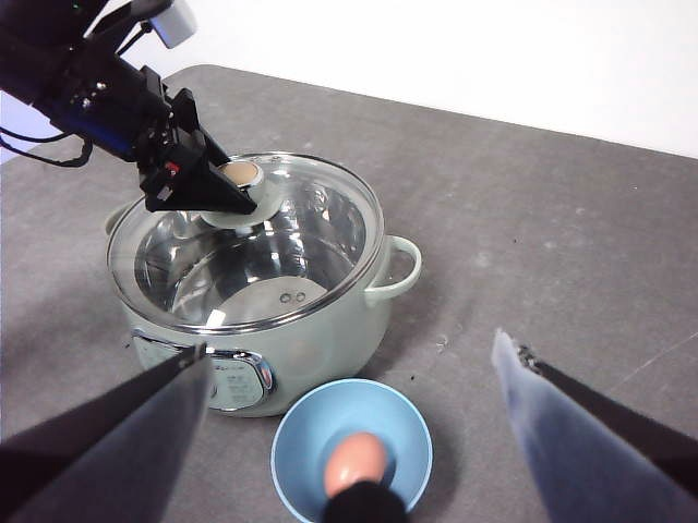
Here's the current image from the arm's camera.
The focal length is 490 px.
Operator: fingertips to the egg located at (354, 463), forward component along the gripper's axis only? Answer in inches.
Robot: roughly 7.1 in
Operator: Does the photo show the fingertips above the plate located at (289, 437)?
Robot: yes
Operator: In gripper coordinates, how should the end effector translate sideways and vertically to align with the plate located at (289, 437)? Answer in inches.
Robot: 2.1 in left, then 7.8 in down
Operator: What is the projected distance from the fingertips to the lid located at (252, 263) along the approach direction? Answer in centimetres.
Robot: roughly 37.2 cm
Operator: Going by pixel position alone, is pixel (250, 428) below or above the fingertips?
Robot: below
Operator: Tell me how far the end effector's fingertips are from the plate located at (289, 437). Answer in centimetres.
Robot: roughly 28.2 cm
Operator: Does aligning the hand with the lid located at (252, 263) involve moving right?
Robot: no
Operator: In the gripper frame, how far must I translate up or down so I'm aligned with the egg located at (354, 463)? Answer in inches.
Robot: 8.3 in down
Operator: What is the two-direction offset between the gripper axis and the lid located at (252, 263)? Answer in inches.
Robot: 4.4 in left, then 4.7 in down
